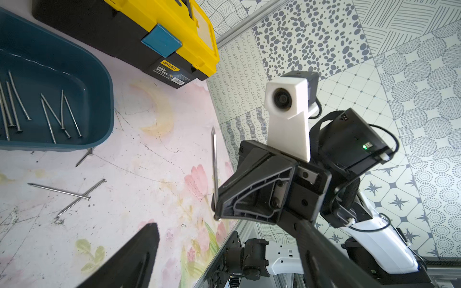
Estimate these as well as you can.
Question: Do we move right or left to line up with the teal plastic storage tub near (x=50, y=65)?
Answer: left

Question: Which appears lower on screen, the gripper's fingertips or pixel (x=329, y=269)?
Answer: pixel (x=329, y=269)

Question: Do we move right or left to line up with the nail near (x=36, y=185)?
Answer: left

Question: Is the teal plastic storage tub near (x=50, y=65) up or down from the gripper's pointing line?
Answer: up

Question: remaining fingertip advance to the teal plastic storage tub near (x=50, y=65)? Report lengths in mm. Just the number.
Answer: 231

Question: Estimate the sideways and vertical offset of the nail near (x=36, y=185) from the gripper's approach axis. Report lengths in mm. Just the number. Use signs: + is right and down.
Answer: (-269, 68)

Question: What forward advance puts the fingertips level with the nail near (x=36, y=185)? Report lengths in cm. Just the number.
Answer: 11.3

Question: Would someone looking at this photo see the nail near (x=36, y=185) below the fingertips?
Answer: no

